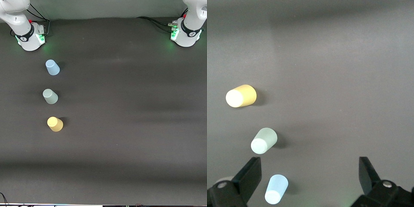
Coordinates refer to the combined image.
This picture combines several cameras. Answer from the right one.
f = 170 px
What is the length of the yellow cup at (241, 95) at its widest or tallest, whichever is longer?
It's about 103 millimetres long.
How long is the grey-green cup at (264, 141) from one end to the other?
I make the grey-green cup at (264, 141) about 104 millimetres.
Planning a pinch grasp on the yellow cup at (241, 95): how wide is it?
That'd be about 66 millimetres.
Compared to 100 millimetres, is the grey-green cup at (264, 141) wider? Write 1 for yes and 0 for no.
0
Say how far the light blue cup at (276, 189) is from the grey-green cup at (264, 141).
192 millimetres
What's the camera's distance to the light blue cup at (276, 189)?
597 millimetres or so.
